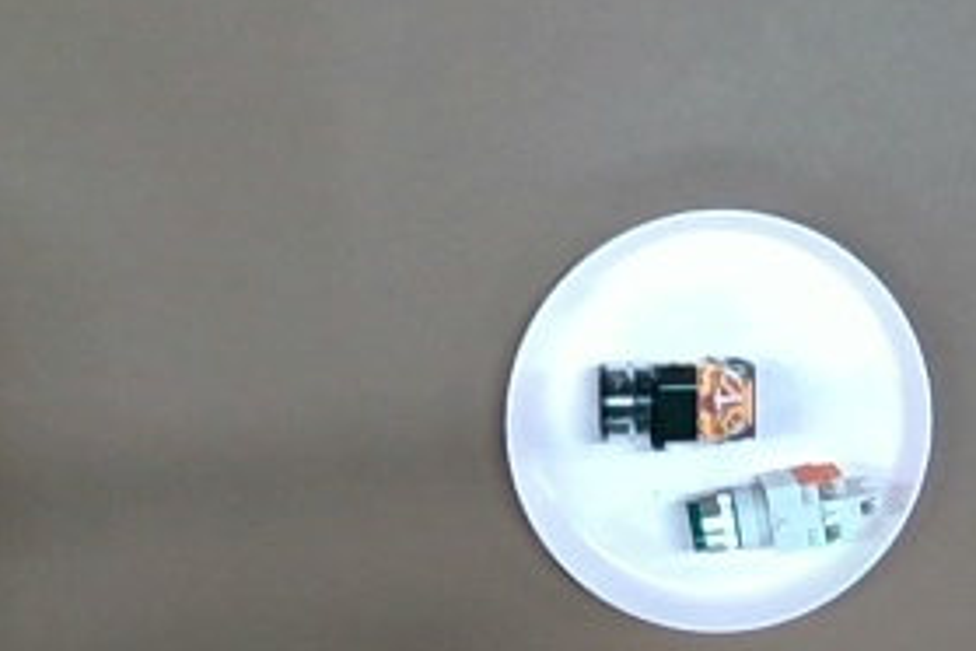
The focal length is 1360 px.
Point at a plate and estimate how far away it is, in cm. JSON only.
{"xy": [697, 285], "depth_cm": 59.2}
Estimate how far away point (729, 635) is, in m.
0.619
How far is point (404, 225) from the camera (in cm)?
59.3
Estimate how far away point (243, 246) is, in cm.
59.5
